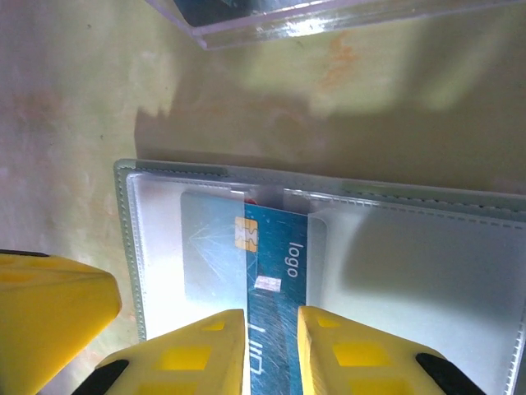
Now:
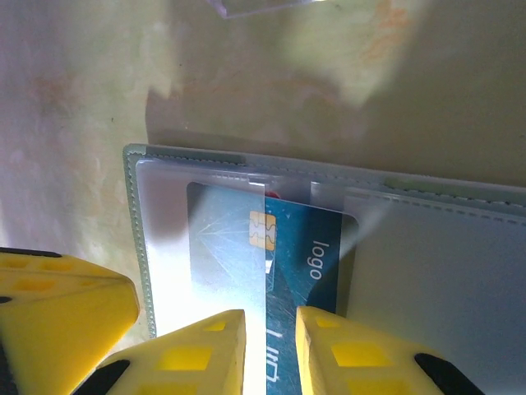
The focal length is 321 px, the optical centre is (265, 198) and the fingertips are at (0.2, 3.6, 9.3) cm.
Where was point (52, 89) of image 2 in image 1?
[41, 109]
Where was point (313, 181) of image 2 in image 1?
[285, 188]
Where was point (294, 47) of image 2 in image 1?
[265, 75]
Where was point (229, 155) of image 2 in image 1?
[212, 168]
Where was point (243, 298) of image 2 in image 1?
[228, 296]
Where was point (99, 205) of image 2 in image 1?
[88, 217]
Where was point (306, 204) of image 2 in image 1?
[279, 207]
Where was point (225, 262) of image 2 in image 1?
[214, 264]
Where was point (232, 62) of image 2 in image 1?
[212, 87]
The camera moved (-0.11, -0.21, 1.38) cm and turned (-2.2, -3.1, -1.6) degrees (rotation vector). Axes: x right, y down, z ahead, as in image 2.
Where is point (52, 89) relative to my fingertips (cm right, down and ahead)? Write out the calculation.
In image 1: (41, 109)
Lens distortion: small
Without the rotation = (41, 109) rotated by (2.2, 3.1, 1.6) degrees = (66, 93)
Shift in x = 66 − 52 = 14 px
Pixels from centre = 66 − 265 = -199 px
Depth = (focal length × move right − pixels from centre × move ahead) ÷ shift = (321 × (-0.11) − (-199) × 1.38) ÷ 14 = (-35.31 − (-274.62)) ÷ 14 = 239.31 ÷ 14 = 17.1 cm
Right of the camera ≈ -11.5 cm
Down from the camera ≈ -5.9 cm
Offset = (right, down, depth) − fingertips = (-11.5, -5.9, 17.1) − (0.2, 3.6, 9.3) = (-11.7, -9.5, 7.8) cm
Would the fingertips close on that exact spot? no
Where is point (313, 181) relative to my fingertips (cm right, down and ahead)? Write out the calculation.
In image 1: (285, 188)
Lens distortion: small
Without the rotation = (285, 188) rotated by (2.2, 3.1, 1.6) degrees = (303, 176)
Shift in x = 303 − 313 = -10 px
Pixels from centre = 303 − 265 = 38 px
Depth = (focal length × move right − pixels from centre × move ahead) ÷ shift = (321 × (-0.11) − 38 × 1.38) ÷ (-10) = (-35.31 − 52.44) ÷ (-10) = -87.75 ÷ (-10) = 8.8 cm
Right of the camera = (x − centre x) × depth ÷ focal length = (313 − 265) × 8.8 ÷ 321 = 1.3 cm
Down from the camera = (y − centre y) × depth ÷ focal length = (181 − 198) × 8.8 ÷ 321 = -0.5 cm
Offset = (right, down, depth) − fingertips = (1.3, -0.5, 8.8) − (0.2, 3.6, 9.3) = (1.1, -4.1, -0.5) cm
Would the fingertips close on that exact spot? no
